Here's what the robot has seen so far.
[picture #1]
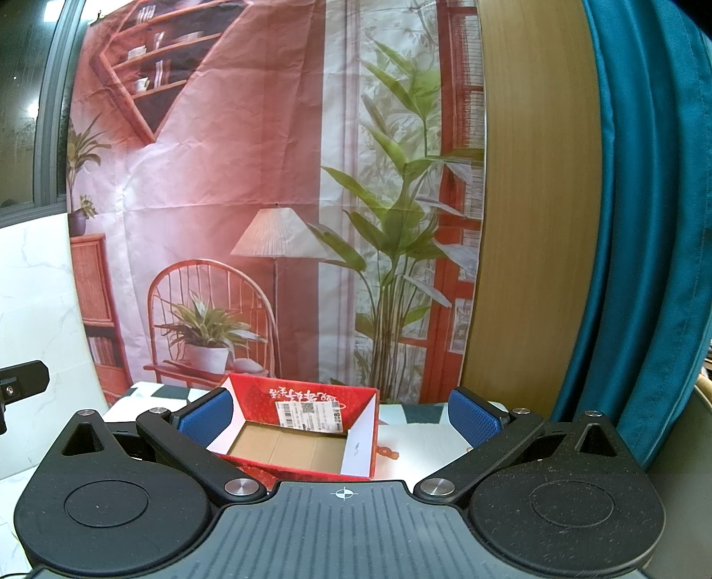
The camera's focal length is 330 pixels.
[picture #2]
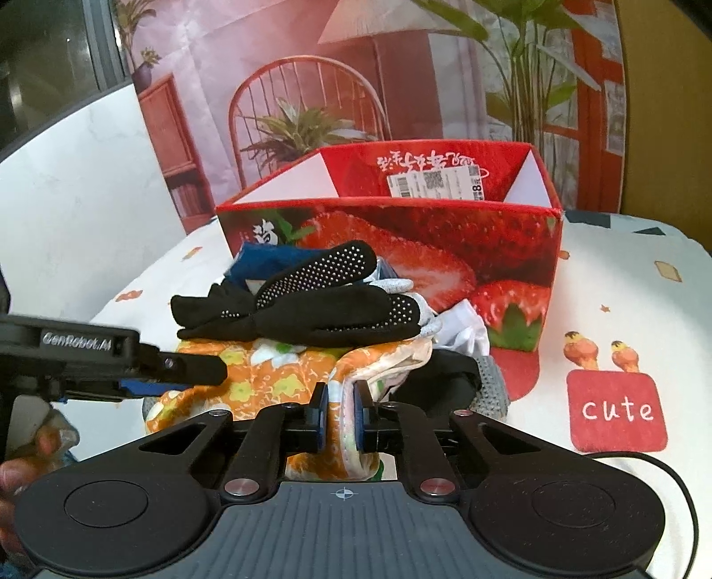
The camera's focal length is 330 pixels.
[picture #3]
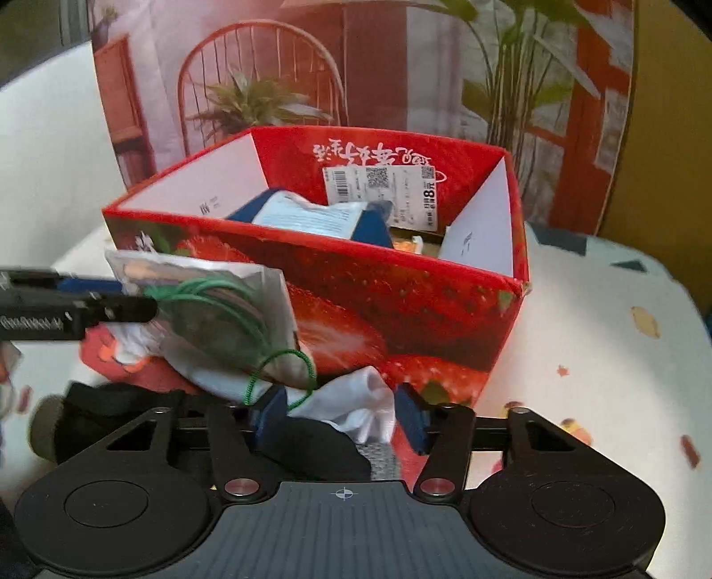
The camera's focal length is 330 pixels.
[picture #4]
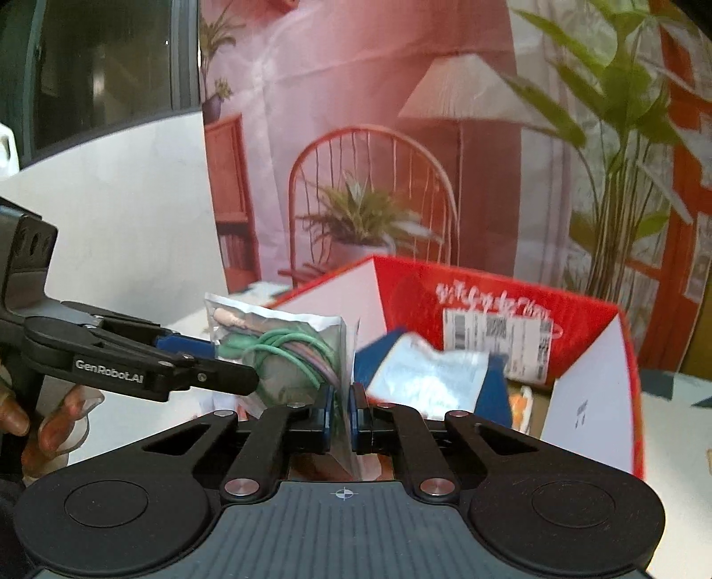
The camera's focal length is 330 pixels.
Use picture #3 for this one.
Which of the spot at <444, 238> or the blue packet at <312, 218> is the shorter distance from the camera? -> The blue packet at <312, 218>
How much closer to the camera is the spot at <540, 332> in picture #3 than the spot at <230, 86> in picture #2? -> 37.8 cm
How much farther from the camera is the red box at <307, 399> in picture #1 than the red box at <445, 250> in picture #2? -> 40.6 cm
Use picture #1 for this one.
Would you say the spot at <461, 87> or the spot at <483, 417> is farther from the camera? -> The spot at <461, 87>
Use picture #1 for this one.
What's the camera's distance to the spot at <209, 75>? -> 64.6 cm
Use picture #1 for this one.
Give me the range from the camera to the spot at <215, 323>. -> 88.0 cm
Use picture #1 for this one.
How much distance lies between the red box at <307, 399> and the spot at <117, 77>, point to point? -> 106.6 cm
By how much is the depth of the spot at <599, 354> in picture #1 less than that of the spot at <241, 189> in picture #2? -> 37.8 cm
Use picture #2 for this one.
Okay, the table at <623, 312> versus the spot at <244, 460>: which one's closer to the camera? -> The spot at <244, 460>
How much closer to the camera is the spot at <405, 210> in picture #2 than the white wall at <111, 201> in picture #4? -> 70.3 cm
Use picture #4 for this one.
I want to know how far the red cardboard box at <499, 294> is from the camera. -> 33.0 cm
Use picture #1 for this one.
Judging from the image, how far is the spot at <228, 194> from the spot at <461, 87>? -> 63.5 cm
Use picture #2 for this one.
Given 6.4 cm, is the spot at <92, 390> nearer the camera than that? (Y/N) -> N
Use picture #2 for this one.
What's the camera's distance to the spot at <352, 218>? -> 24.9 cm
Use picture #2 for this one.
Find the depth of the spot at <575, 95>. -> 40.9 cm
